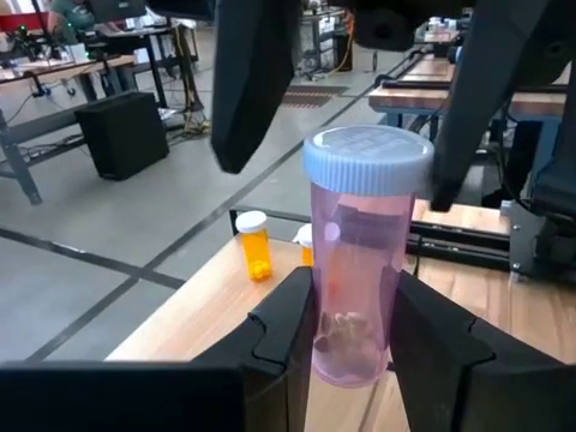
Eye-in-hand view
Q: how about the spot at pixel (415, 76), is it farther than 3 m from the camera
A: No
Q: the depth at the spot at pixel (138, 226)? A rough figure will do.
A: 249 cm
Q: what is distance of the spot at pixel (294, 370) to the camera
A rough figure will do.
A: 7 cm
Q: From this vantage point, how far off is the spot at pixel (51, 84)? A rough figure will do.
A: 324 cm
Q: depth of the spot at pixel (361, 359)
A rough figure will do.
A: 10 cm
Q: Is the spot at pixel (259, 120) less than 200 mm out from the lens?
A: Yes
